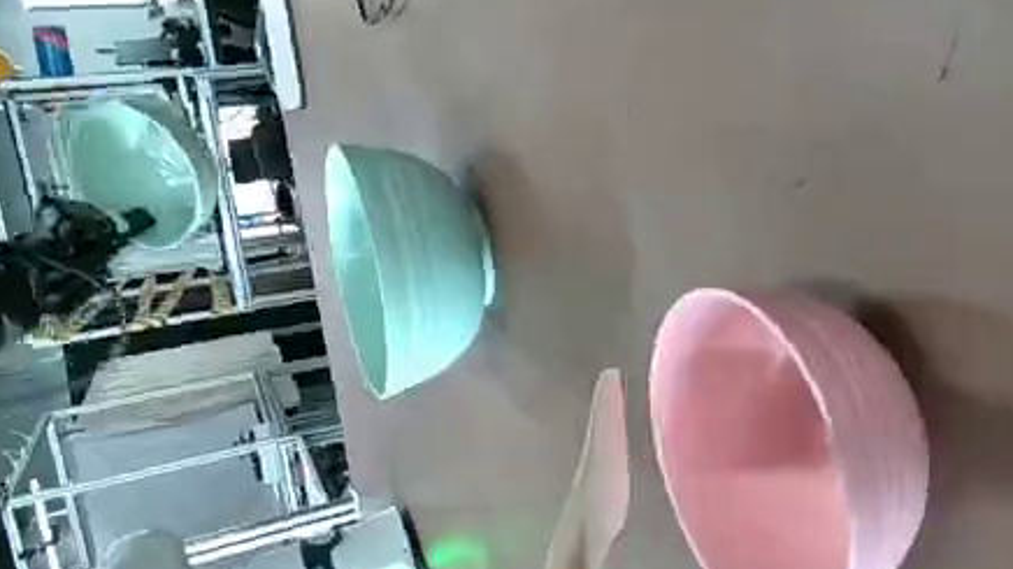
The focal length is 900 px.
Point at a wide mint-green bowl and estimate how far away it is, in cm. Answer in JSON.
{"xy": [412, 254], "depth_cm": 61.2}
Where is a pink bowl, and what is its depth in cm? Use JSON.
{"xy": [791, 435], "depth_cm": 34.4}
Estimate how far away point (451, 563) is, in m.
1.079
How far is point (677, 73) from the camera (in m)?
0.399
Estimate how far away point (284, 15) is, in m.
1.413
